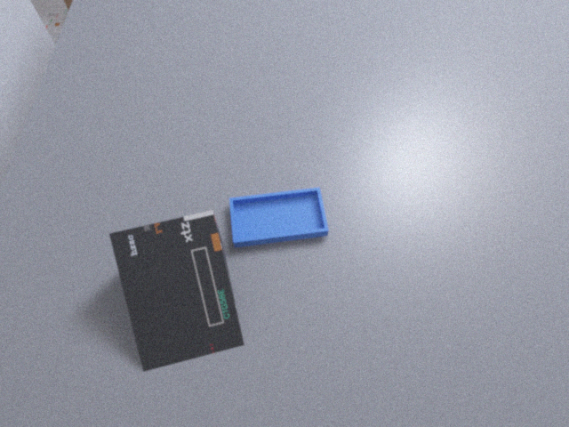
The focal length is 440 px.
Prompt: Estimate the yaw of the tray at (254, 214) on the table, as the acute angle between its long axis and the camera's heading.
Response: 83°

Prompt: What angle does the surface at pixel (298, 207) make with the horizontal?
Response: 0°

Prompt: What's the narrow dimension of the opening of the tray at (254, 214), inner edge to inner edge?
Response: 0.04 m

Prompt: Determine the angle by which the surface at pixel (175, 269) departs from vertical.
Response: 60°

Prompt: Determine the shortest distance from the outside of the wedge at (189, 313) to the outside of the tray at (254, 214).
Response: 0.01 m

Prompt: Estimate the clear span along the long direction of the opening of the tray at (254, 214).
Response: 0.08 m

